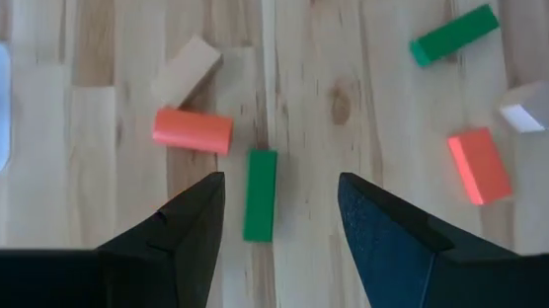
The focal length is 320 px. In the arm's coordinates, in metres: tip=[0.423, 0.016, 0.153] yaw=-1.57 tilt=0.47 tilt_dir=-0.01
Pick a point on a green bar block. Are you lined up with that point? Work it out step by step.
Green bar block: at (467, 28)
Where the gripper would land: (270, 180)
Error right in the image ≈ 0.172 m
Error up in the image ≈ 0.129 m
Image right, in the arm's axes = (cos(yaw), sin(yaw)) = (cos(-1.57), sin(-1.57)) = (0.001, -1.000)
Image up, in the arm's axes = (-sin(yaw), cos(yaw)) = (1.000, 0.001)
Move = error right · image right + error up · image up = 0.172 · (0.001, -1.000) + 0.129 · (1.000, 0.001) = (0.129, -0.172) m
New position = tip + move = (0.423, 0.016) + (0.129, -0.172) = (0.552, -0.156) m
Distance to move = √(0.129² + (-0.172)²) = 0.215 m
Lined up (within 0.02 m)? 0.215 ≥ 0.02, so no
